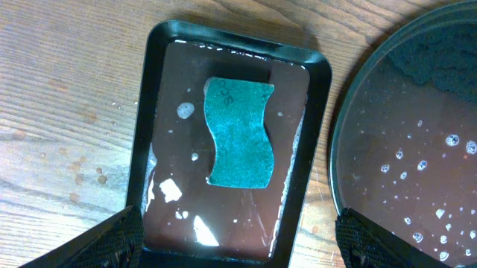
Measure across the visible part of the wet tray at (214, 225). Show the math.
Actual size ~ 19.5 cm
Edge pixels: (135, 137), (308, 175)
Size in pixels = sqrt((308 - 135)**2 + (175 - 137)**2) = 177 px
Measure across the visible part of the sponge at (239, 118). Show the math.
Actual size ~ 11.3 cm
Edge pixels: (239, 80), (239, 187)
Size in pixels = 187 - 80 = 107 px
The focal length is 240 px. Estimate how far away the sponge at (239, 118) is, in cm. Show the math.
Distance = focal length * actual size / size in pixels = 240 * 11.3 / 107 = 25.3 cm
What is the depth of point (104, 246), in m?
0.070
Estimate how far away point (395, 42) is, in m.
0.283
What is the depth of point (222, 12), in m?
0.269
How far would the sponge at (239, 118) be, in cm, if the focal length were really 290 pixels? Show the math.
Distance = focal length * actual size / size in pixels = 290 * 11.3 / 107 = 30.6 cm
